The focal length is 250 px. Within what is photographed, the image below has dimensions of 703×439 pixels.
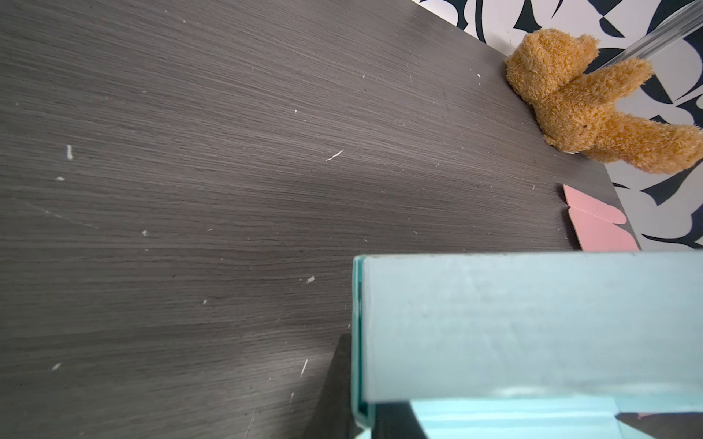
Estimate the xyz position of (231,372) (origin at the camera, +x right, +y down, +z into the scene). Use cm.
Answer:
(-8.3, 9.9, 15.9)

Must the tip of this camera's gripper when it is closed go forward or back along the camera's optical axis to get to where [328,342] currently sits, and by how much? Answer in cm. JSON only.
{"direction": "forward", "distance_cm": 9.6}

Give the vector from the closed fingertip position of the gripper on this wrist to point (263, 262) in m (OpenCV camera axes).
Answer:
(-0.074, -0.013, 0.094)

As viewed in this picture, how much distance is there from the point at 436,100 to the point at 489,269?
1.098 feet

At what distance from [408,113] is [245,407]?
1.048 feet

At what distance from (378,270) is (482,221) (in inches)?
10.98

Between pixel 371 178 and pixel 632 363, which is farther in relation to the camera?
pixel 371 178

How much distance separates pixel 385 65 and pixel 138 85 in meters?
0.269

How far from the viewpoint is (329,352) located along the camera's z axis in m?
0.188

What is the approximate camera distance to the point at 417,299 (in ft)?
0.241

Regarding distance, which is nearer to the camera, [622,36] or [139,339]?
[139,339]

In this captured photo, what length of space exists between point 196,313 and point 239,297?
26mm

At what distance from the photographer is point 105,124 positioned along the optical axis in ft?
0.567

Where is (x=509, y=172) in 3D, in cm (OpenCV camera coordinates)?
(23.0, -5.3, 38.2)

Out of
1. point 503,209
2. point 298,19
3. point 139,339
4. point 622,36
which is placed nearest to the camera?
point 139,339

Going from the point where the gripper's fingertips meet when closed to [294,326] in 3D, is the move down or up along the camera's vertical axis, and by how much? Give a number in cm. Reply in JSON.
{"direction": "down", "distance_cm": 3.1}

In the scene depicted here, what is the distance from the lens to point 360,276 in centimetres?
8.0

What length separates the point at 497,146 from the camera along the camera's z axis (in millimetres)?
392

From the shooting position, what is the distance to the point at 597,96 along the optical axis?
1.249ft

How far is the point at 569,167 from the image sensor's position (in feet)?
1.592

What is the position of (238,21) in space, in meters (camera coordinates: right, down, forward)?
(-0.126, -0.180, 0.252)

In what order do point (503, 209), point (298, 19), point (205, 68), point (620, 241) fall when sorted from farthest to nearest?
point (620, 241) → point (503, 209) → point (298, 19) → point (205, 68)

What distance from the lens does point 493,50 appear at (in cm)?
51.3

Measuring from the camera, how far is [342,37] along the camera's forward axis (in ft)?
1.035

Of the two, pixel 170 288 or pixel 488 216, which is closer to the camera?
pixel 170 288

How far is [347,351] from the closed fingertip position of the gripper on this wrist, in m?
0.014

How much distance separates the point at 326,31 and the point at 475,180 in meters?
0.265
